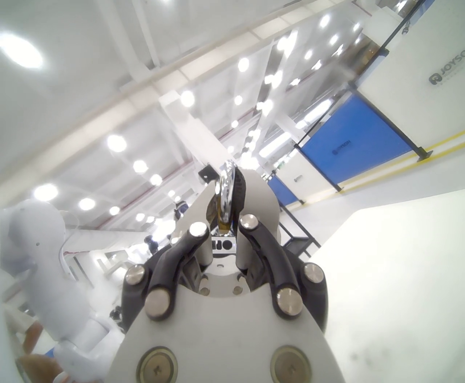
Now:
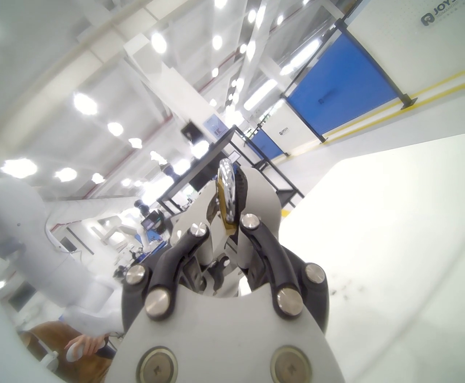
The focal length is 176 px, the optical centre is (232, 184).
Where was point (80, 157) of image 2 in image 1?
[103, 189]
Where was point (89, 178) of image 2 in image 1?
[107, 210]
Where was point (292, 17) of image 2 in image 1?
[306, 80]
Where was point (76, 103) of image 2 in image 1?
[108, 141]
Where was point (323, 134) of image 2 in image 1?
[339, 183]
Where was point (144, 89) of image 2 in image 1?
[170, 134]
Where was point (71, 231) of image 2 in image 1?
[77, 261]
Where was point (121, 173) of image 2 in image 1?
[137, 207]
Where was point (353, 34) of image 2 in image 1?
[363, 94]
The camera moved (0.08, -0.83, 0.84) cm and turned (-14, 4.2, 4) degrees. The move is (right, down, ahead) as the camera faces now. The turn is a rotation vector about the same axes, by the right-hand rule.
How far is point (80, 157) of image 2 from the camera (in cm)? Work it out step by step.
In image 1: (103, 189)
Lens distortion: too large to triangulate
Depth by eye ≈ 334.1 cm
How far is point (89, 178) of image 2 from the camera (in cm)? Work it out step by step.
In image 1: (107, 210)
Lens distortion: too large to triangulate
Depth by eye ≈ 400.9 cm
